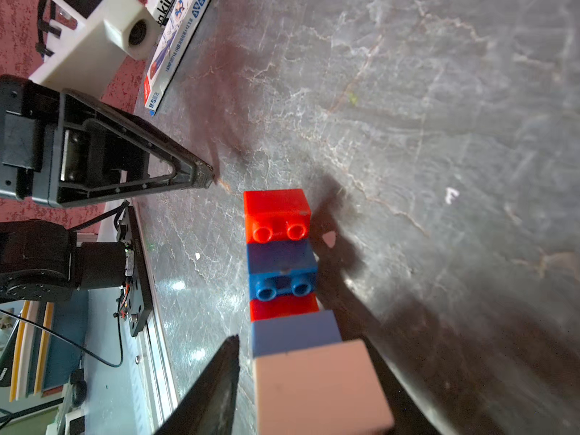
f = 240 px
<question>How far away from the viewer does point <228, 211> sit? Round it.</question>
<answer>About 21 cm from the camera.</answer>
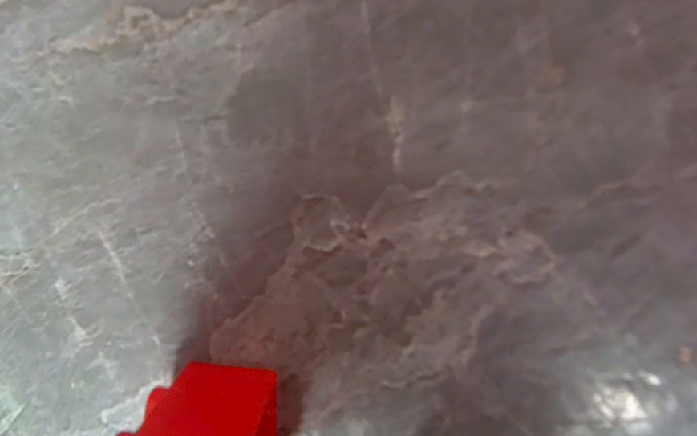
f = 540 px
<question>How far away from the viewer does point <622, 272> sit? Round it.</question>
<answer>About 10 cm from the camera.</answer>
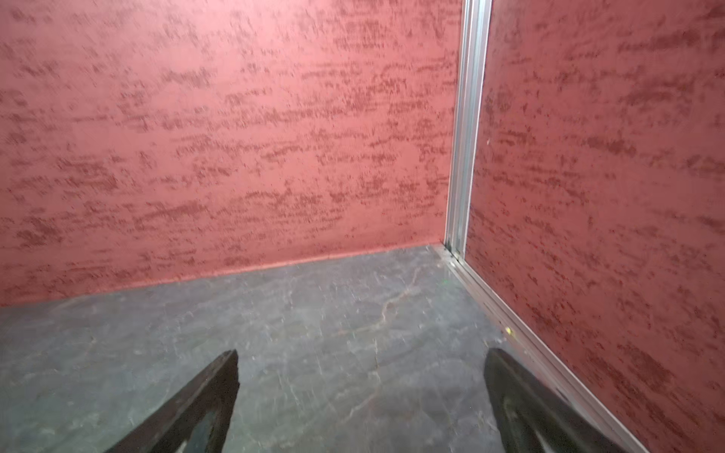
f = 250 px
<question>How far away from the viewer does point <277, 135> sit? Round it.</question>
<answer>About 45 cm from the camera.</answer>
